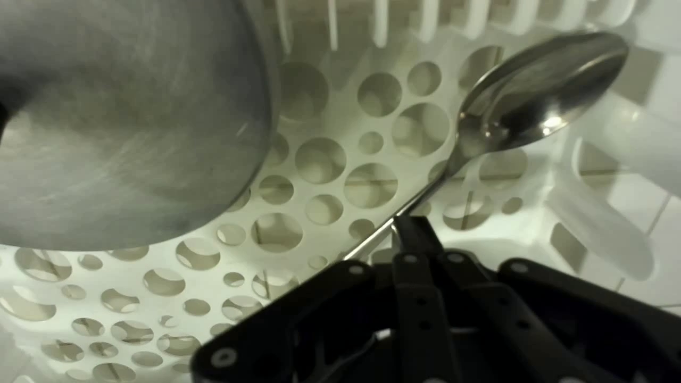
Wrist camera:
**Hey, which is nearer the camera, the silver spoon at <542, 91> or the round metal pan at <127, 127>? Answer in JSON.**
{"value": "round metal pan"}

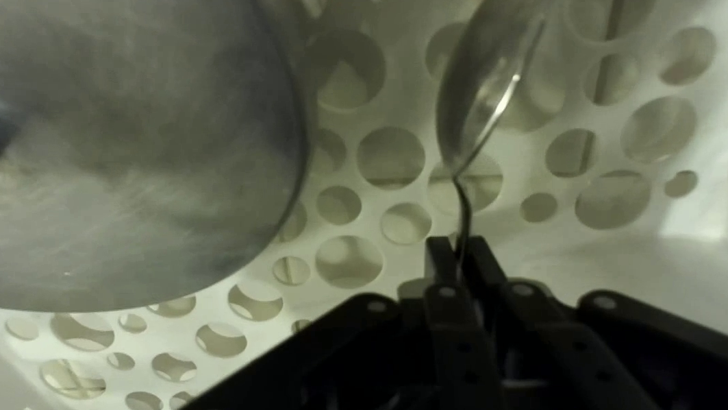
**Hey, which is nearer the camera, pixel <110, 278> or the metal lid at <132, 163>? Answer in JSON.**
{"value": "metal lid at <132, 163>"}

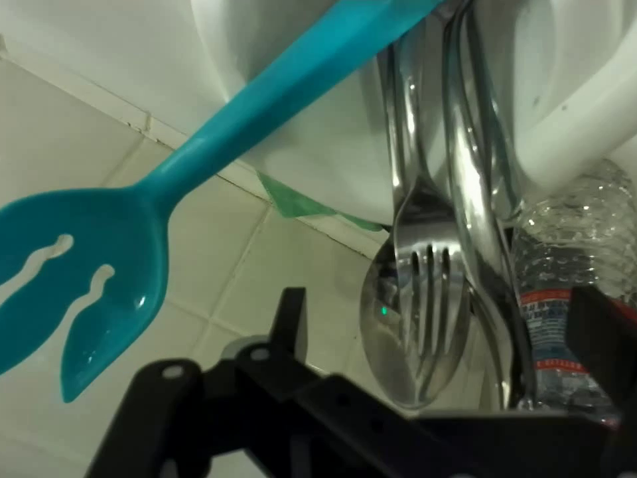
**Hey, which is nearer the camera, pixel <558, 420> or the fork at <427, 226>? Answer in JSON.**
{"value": "pixel <558, 420>"}

